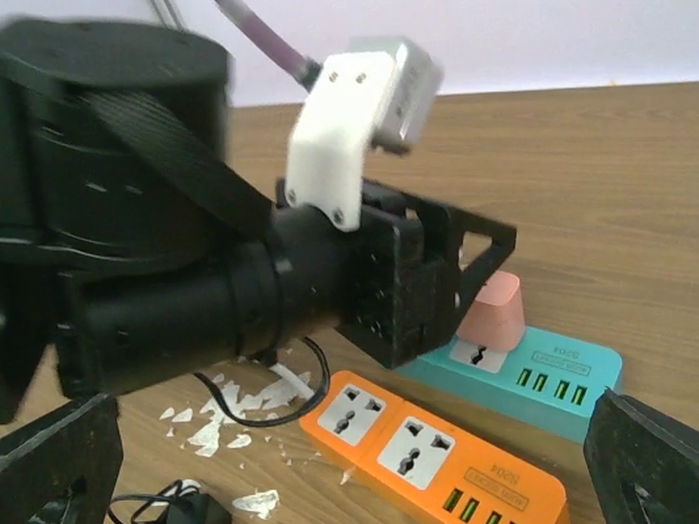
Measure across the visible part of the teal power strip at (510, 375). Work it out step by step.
Physical size ≈ 5.6 cm
Opposite edges: (497, 411), (529, 326)
Size in pixels = √((529 − 497)² + (411 − 326)²) = 91 px
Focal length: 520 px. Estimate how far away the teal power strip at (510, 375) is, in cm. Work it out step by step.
Depth = focal length × physical size ÷ size in pixels = 520 × 5.6 ÷ 91 = 32.0 cm
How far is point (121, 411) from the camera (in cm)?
42.5
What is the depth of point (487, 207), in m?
0.474
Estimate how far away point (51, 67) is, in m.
0.118
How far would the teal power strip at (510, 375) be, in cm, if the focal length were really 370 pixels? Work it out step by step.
Depth = focal length × physical size ÷ size in pixels = 370 × 5.6 ÷ 91 = 22.8 cm
